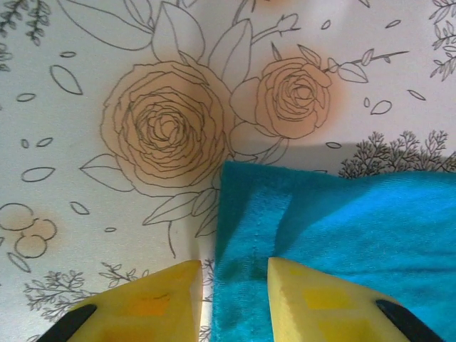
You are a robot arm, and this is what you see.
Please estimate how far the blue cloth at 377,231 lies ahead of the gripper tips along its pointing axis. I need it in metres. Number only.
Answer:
0.013
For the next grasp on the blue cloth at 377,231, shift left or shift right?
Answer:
right
